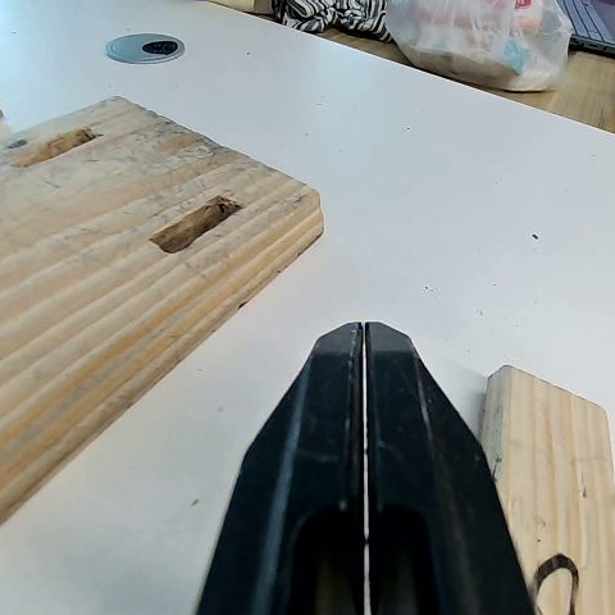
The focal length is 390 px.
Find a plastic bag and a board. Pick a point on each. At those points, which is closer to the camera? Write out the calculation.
Plastic bag: pixel (496, 44), depth ~ 35.7 cm
Board: pixel (106, 236), depth ~ 14.4 cm
Depths: 14.4 < 35.7
Closer to the camera: board
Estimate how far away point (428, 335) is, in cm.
16.8
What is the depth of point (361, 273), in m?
0.187
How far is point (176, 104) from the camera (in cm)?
27.0
